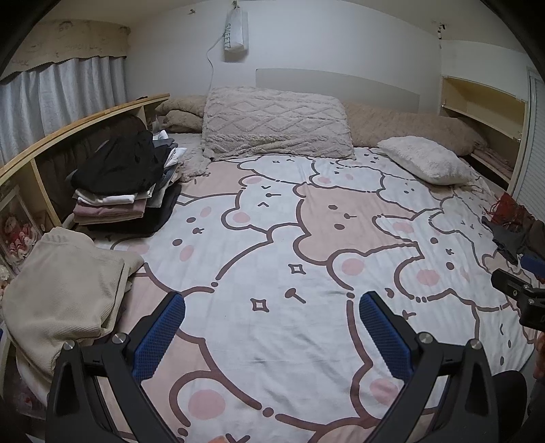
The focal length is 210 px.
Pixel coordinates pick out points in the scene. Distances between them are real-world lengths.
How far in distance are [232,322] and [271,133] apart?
770 mm

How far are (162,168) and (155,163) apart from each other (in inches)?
1.32

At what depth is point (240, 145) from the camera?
82.6cm

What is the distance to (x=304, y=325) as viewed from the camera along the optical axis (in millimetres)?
283

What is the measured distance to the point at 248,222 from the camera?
49.6 cm

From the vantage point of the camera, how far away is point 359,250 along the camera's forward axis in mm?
400

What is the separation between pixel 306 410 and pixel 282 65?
1416mm

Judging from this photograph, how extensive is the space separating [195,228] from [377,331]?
46.2cm

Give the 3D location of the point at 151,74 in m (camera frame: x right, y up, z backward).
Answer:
(-0.771, 1.017, -0.891)

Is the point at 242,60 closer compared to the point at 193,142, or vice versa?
the point at 193,142

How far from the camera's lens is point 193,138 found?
85.2 cm

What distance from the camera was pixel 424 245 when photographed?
39.9 centimetres

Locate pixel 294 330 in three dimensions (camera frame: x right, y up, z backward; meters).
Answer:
(0.035, -0.142, -0.277)

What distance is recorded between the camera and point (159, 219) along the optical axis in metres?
0.479

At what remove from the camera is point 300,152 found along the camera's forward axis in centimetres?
83.6

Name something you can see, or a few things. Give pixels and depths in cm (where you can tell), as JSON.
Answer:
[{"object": "cream knit garment", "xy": [65, 300]}, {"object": "pink-and-white bear-print sheet", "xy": [272, 239], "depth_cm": 44.2}, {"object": "wooden shelf rail", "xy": [78, 123]}]

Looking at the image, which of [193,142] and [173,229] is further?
[193,142]

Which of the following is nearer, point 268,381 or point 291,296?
point 268,381
